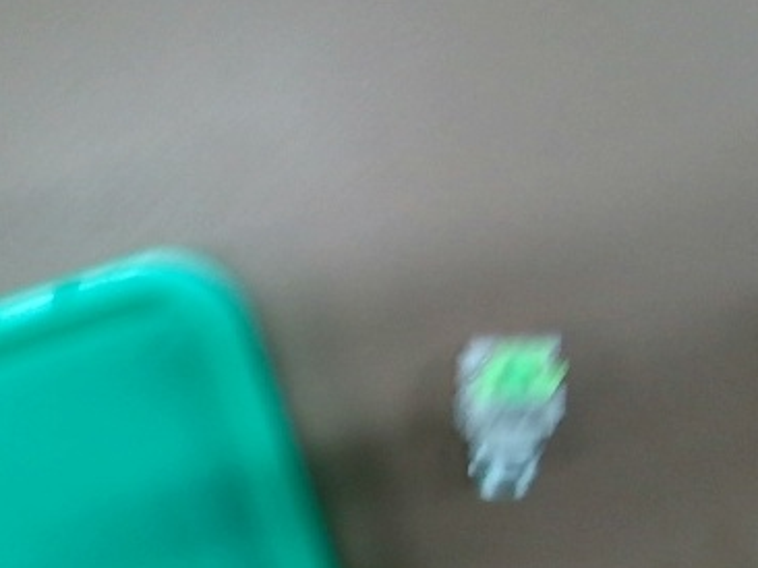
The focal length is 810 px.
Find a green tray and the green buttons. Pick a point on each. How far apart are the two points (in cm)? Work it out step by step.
Green tray: pixel (5, 564), depth ≈ 37.1 cm
Green buttons: pixel (510, 411), depth ≈ 34.5 cm
Difference in the image plane ≈ 23.8 cm
Depth difference = 37.1 - 34.5 = 2.6 cm
Straight-line distance = sqrt(difference in the image plane^2 + depth difference^2) = sqrt(23.8^2 + 2.6^2) = 23.9 cm
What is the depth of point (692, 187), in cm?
34.7
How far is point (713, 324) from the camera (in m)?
0.36
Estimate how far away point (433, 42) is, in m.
0.33
